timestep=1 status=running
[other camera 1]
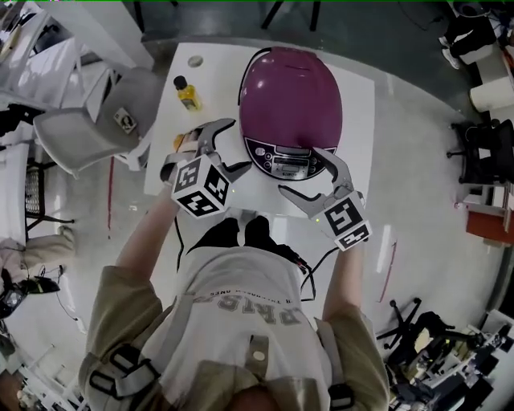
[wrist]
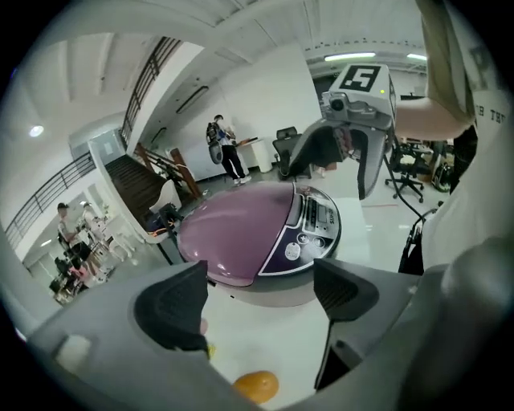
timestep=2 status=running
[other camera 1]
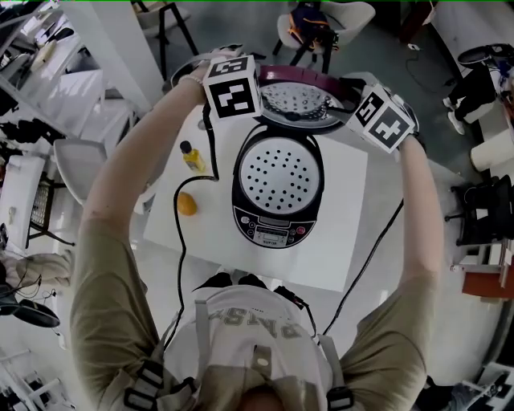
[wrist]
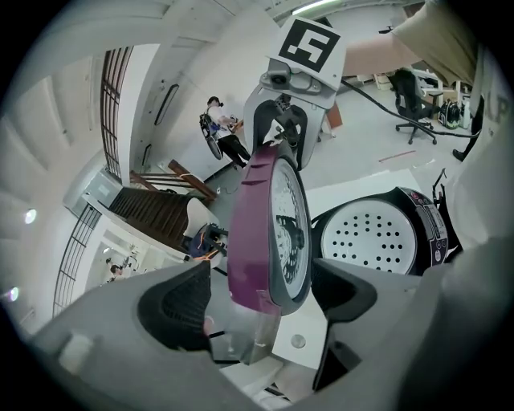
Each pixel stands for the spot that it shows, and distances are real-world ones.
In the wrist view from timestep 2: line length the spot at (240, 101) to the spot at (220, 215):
8 ft.
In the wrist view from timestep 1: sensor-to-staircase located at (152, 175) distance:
9 ft.
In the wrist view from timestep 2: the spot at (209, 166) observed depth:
12 ft.
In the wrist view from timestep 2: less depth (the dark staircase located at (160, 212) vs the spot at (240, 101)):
The spot at (240, 101).
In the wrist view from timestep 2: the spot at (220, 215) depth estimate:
8 ft.
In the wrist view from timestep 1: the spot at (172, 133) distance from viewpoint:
10 ft.
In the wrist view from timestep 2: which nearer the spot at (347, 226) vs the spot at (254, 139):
The spot at (254, 139).
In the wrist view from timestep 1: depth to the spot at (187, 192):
10 ft.
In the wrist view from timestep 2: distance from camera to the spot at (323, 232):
1 ft.
